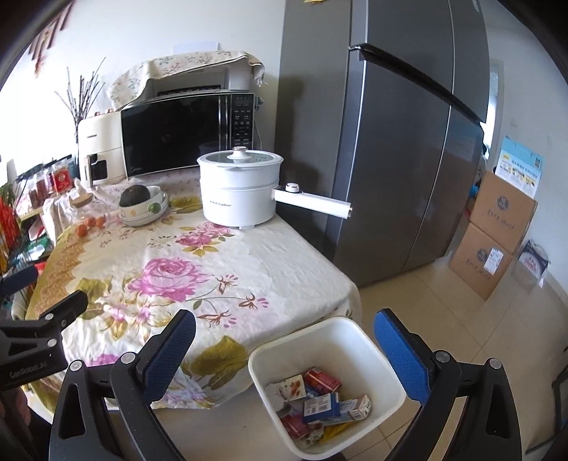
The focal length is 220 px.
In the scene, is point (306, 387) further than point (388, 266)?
No

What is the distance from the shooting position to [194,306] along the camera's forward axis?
1.128ft

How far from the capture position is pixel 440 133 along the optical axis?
0.52m

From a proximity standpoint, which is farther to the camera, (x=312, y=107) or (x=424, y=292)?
(x=424, y=292)

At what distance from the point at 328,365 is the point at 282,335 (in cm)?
22.3

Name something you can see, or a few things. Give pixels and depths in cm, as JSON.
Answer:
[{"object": "red can", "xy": [321, 378], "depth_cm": 45.7}, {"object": "white trash bin", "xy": [369, 351], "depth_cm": 35.7}, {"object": "blue carton", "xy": [321, 408], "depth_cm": 36.2}, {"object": "grey fridge", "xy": [391, 142], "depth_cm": 48.2}]

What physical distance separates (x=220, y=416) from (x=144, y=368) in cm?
53.5

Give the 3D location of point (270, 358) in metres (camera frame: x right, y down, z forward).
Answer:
(-0.027, 0.202, 0.369)

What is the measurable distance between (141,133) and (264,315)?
25.58 inches

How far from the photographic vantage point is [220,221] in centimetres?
55.6

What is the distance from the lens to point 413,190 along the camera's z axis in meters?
0.62

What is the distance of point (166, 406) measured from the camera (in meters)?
0.30

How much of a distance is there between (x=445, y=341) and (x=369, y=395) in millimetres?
506

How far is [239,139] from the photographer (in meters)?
0.64

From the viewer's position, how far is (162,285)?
1.235 ft

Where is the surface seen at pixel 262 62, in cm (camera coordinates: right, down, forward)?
(-10.1, -82.7, 69.7)

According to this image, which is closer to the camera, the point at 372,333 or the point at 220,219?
the point at 220,219

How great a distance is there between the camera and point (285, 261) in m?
0.47
